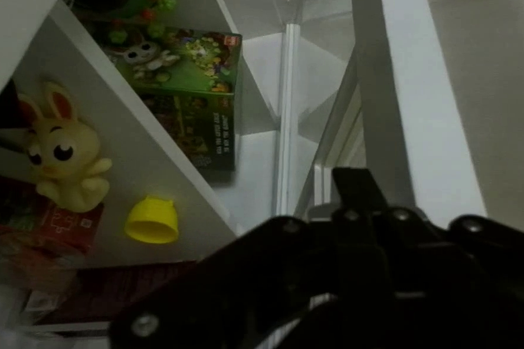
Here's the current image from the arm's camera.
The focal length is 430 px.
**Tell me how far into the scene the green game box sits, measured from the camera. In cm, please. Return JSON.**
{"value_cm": 59.4}

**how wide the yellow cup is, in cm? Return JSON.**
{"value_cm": 5.2}

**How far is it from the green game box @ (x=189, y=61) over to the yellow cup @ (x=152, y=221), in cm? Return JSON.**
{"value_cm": 24.3}

